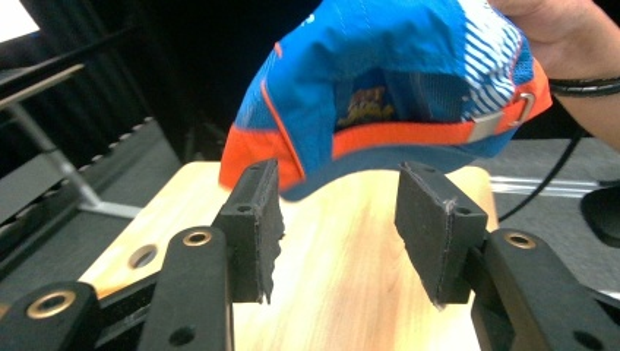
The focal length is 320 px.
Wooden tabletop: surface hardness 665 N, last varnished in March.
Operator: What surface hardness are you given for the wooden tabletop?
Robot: 665 N
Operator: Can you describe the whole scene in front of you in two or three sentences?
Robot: A person's hand, with a dark band at the wrist, is holding a blue and orange fabric item with a striped patch over a light wooden surface. My two black gripper jaws are open in the foreground. Behind are a grey floor, dark drapery-like background and some metal bars.
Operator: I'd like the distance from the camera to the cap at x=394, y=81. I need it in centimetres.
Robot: Approximately 14.5 centimetres
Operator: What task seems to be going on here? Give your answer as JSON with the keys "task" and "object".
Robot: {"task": "a person is holding an item near your open gripper, perhaps handing it over or placing it on the table", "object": "blue and orange fabric item"}
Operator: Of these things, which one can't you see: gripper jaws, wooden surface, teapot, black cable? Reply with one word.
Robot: Teapot
